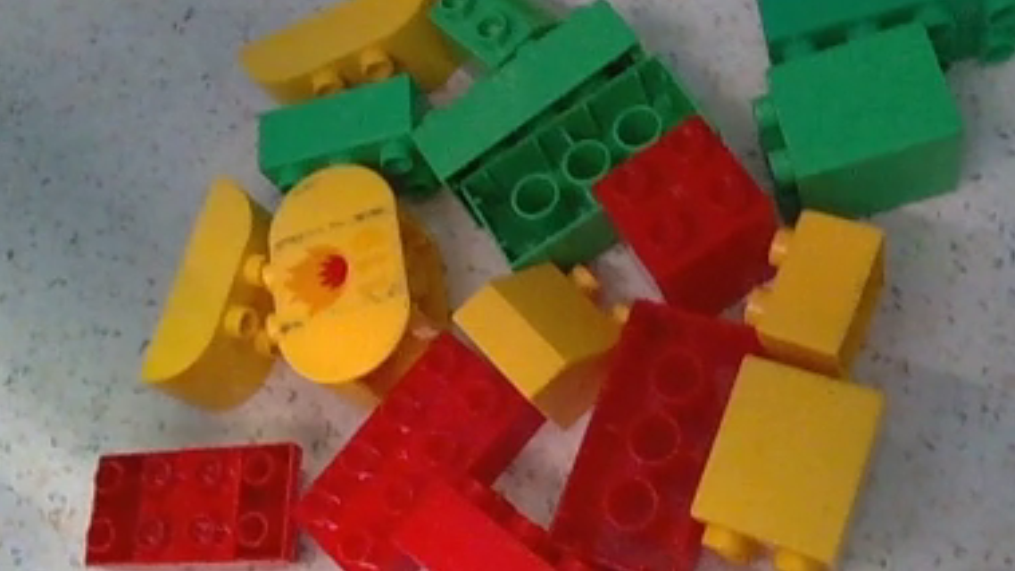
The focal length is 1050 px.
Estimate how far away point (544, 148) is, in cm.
28.4
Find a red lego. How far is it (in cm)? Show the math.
Pixel: (686, 207)
Opposite edges: (640, 260), (752, 177)
Size in the image = sqrt((752 - 640)^2 + (260 - 177)^2) = 139 px
Actual size: about 3.2 cm
Depth = focal length * actual size / size in the image = 1050 * 3.2 / 139 = 24.2 cm
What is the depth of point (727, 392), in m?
0.243
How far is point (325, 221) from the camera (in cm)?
28.4
